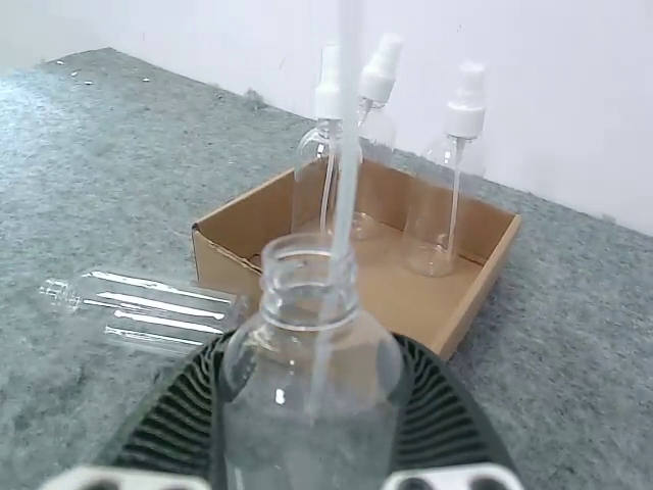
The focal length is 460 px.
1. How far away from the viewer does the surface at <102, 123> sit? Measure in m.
Approx. 0.510 metres
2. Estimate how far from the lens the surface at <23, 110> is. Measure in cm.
Approx. 51.8 centimetres
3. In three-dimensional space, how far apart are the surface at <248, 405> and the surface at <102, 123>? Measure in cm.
Approx. 50.7 centimetres
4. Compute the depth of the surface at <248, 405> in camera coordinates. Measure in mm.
Approx. 96 millimetres
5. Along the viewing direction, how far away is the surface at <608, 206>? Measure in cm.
Approx. 46.9 centimetres
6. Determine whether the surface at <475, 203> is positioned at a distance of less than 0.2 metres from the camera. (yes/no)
No
